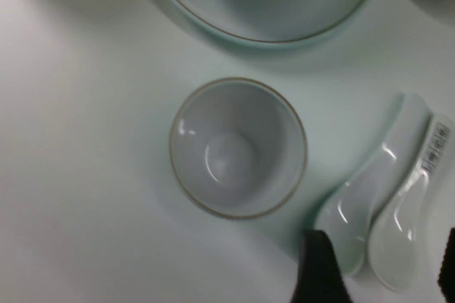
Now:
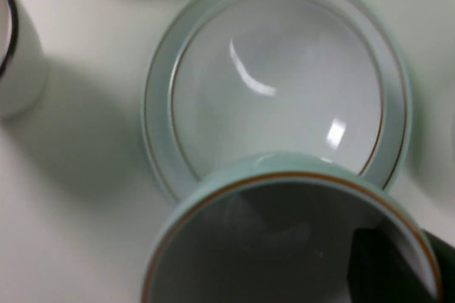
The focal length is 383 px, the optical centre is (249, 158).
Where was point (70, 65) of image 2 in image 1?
out of view
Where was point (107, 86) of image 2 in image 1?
out of view
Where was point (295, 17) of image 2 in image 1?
out of view
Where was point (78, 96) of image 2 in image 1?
out of view
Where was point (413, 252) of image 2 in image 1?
on the gripper
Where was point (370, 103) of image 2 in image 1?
out of view
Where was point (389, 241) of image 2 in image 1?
on the gripper
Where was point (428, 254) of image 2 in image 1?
on the gripper
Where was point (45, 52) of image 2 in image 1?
out of view
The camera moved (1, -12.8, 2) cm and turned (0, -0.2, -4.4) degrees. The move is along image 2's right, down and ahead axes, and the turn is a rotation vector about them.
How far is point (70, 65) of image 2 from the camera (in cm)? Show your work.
Same point in image 1: out of view, so can't triangulate
Estimated depth: about 26.5 cm
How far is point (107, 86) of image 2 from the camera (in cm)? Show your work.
Same point in image 1: out of view, so can't triangulate
Estimated depth: about 26.6 cm
